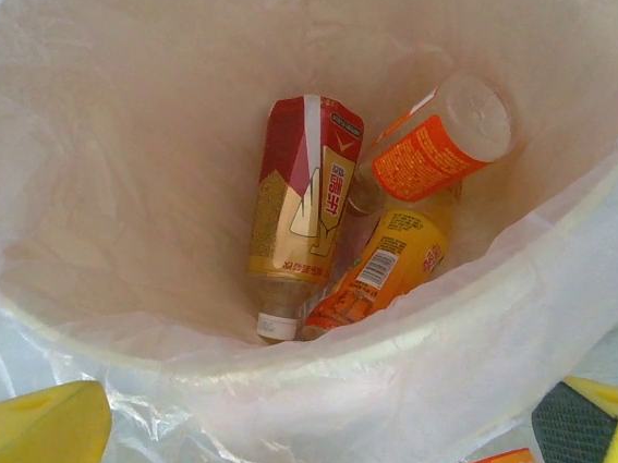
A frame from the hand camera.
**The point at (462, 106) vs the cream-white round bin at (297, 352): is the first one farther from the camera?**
yes

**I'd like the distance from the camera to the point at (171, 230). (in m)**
0.285 m or so.

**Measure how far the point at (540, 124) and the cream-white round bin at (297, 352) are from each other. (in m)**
My estimate is 0.211 m.

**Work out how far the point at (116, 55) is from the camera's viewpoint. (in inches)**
I'd say 9.2 in.

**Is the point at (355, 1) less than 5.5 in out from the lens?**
no

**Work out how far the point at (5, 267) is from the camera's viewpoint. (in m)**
Close to 0.131 m.

